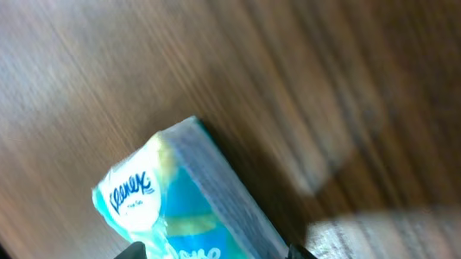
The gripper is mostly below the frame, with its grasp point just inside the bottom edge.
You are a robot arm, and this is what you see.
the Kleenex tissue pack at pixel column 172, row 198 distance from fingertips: 2.5 cm
